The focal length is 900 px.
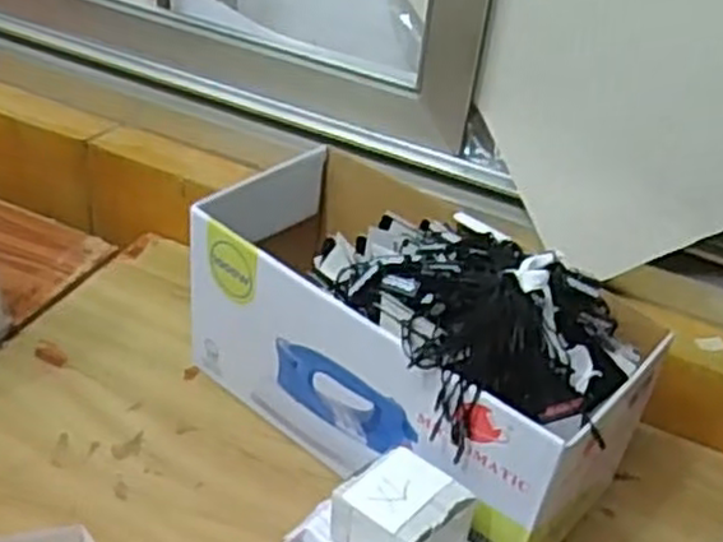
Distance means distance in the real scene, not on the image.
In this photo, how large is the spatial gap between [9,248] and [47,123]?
11.8cm

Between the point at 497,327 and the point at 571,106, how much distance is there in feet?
0.762

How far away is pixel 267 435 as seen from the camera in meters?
0.586

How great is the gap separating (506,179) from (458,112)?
0.060 meters

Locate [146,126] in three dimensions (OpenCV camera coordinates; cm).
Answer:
(-18.3, -12.2, 76.6)

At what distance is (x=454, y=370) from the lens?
456 millimetres

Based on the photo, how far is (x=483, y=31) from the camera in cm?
62.2

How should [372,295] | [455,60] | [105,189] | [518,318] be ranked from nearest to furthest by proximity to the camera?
[518,318] → [372,295] → [455,60] → [105,189]

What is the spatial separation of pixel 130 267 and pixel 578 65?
373 mm

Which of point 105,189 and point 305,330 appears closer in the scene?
point 305,330

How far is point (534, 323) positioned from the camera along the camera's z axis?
0.449 meters

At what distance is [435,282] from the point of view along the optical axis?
47.6cm

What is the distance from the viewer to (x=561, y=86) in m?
0.610

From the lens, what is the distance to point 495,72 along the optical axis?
63.3 centimetres

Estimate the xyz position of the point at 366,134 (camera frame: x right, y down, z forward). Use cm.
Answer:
(0.4, -10.5, 69.6)

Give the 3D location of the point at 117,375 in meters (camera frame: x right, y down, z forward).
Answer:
(-0.169, 0.073, 0.620)

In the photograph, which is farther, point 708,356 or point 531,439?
point 708,356

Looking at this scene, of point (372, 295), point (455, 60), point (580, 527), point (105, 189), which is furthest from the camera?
point (105, 189)

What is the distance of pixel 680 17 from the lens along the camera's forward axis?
541 millimetres

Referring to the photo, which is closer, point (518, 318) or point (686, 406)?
point (518, 318)

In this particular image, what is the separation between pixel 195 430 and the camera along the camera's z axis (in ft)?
1.927

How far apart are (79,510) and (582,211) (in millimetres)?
384

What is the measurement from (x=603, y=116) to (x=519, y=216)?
0.097m
